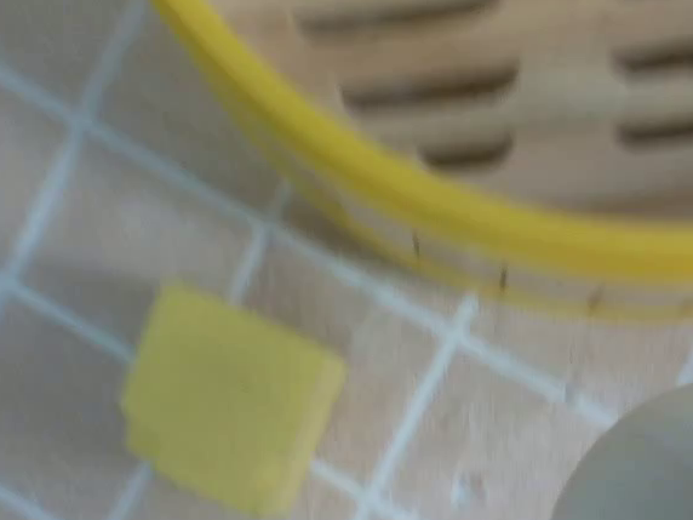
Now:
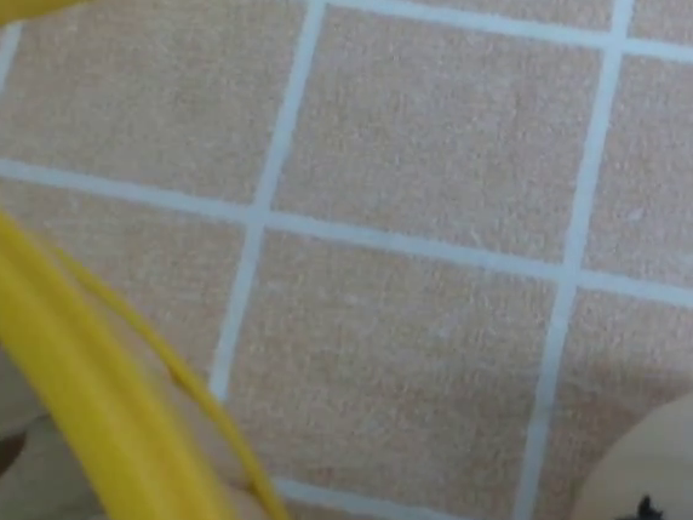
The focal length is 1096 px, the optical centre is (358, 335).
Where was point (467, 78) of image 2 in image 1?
out of view
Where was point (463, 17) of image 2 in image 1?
out of view
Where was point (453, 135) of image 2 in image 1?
out of view
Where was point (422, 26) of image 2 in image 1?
out of view
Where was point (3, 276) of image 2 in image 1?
out of view
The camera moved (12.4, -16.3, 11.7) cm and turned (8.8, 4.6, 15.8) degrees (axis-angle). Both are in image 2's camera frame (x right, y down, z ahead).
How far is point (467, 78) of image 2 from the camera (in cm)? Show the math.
In image 1: out of view, so can't triangulate
Depth ≈ 17.1 cm
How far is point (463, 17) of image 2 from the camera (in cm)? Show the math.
In image 1: out of view, so can't triangulate
Depth ≈ 17.4 cm
